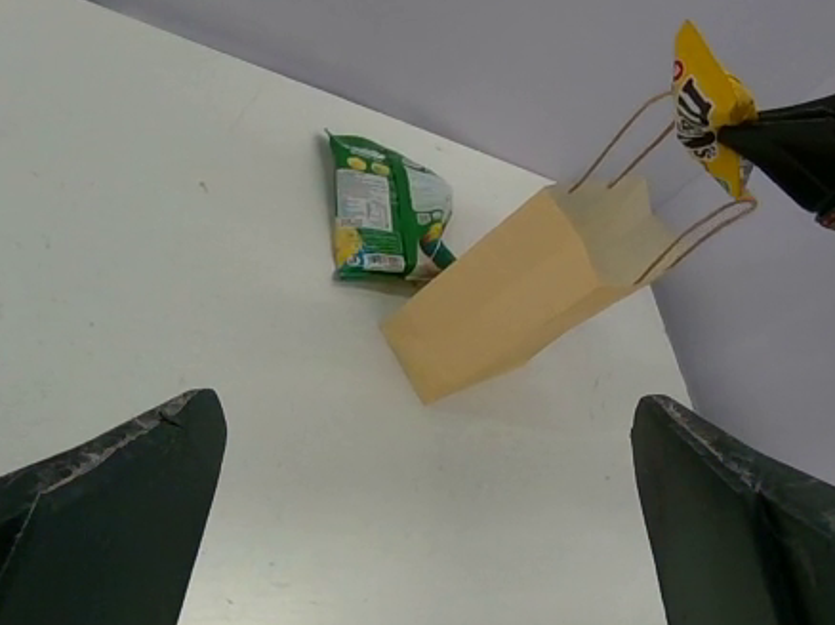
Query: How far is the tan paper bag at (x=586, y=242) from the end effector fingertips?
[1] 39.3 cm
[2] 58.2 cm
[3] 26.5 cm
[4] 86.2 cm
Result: 1
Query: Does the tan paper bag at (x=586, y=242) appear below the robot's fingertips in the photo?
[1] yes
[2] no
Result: 2
